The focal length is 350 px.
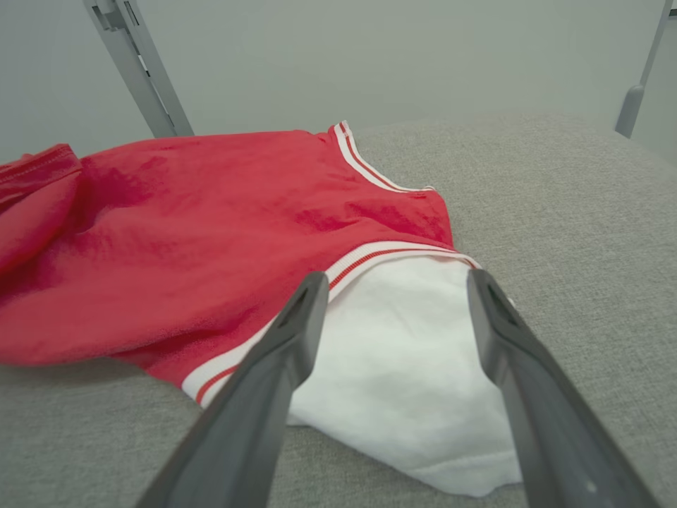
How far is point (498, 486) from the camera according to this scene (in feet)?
0.393

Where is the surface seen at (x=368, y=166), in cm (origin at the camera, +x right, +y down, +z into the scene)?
(2.6, -7.5, 29.9)

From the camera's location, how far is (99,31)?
0.603 meters

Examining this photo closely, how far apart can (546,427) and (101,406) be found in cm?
19.3

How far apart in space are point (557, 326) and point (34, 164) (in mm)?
347

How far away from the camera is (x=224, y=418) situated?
6.5 centimetres

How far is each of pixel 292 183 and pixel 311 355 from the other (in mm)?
199

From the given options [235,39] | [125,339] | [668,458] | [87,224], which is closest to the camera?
[668,458]

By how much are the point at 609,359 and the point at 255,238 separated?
198 mm

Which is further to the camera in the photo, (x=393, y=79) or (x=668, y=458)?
(x=393, y=79)

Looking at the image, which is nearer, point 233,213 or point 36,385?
point 36,385

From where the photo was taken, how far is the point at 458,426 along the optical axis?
11.3 cm

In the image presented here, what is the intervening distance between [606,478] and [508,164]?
0.274m

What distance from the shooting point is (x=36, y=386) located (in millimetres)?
190

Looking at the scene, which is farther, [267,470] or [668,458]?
[668,458]

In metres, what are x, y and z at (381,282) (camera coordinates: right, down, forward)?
(0.019, 0.013, 0.153)

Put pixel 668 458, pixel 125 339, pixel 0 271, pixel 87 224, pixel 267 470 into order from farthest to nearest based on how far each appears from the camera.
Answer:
1. pixel 87 224
2. pixel 0 271
3. pixel 125 339
4. pixel 668 458
5. pixel 267 470

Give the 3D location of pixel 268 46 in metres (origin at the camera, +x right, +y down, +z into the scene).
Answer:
(-0.123, -0.367, 0.626)

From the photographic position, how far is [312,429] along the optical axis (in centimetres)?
14.9

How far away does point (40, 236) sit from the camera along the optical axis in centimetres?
24.0

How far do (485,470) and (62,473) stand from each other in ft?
0.574

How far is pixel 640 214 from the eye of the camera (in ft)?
0.682

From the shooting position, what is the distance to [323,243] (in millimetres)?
190
